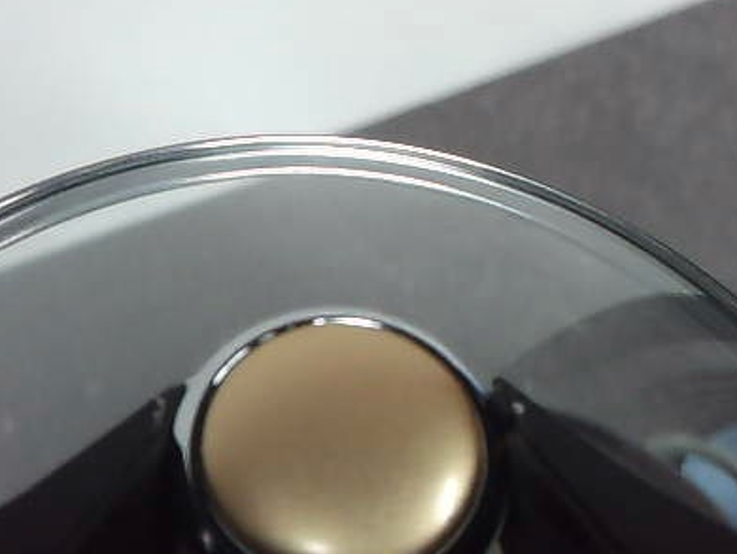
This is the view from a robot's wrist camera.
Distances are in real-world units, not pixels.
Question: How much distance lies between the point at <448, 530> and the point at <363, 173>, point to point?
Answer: About 16.1 centimeters

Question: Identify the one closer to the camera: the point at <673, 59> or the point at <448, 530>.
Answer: The point at <448, 530>

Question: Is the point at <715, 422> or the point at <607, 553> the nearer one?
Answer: The point at <607, 553>

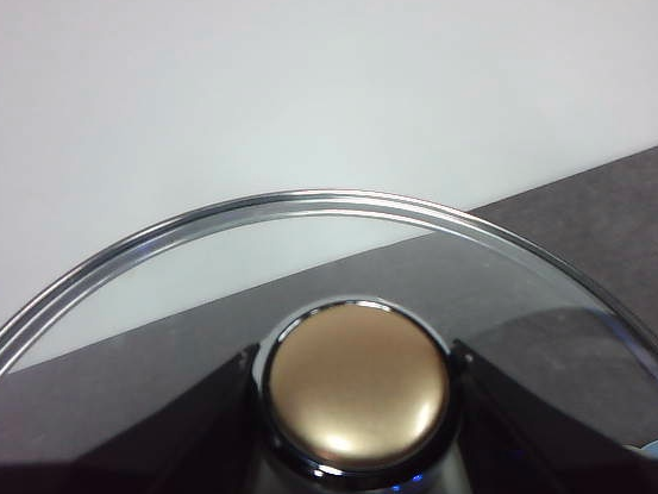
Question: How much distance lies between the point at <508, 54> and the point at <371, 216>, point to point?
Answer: About 67.1 centimeters

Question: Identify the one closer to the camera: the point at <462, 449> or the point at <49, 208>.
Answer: The point at <462, 449>

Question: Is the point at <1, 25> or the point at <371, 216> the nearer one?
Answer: The point at <371, 216>

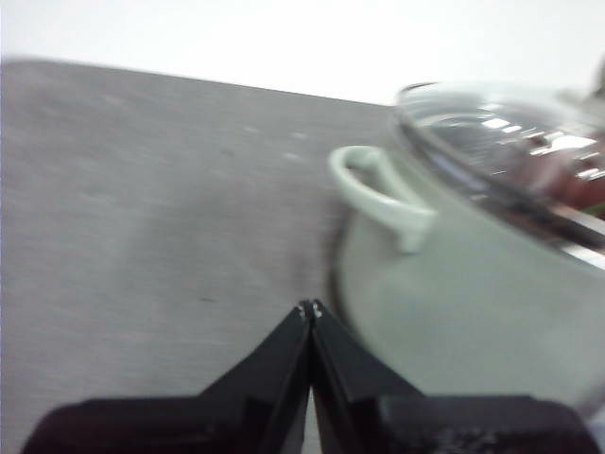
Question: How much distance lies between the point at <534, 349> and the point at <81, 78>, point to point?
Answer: About 66.1 centimeters

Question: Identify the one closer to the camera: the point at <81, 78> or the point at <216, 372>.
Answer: The point at <216, 372>

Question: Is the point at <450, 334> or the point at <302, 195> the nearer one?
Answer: The point at <450, 334>

